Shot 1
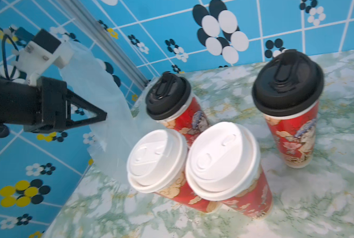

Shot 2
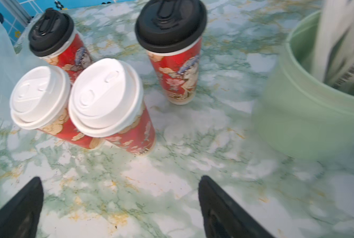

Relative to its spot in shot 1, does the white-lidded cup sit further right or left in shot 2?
left
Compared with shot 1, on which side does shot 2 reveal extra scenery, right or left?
right
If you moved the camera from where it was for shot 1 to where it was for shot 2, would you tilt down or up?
down
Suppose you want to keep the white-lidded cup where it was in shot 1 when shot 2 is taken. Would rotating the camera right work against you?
yes
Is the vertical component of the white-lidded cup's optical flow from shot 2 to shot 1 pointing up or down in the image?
down
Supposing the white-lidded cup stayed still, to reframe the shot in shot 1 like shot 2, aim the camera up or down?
down
